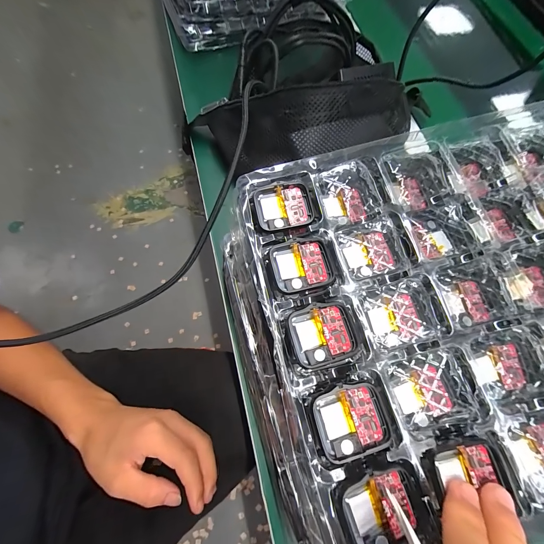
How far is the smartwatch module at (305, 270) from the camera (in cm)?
18.7
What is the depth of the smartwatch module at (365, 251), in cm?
19.8
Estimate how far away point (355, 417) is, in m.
0.154
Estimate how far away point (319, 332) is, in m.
0.169
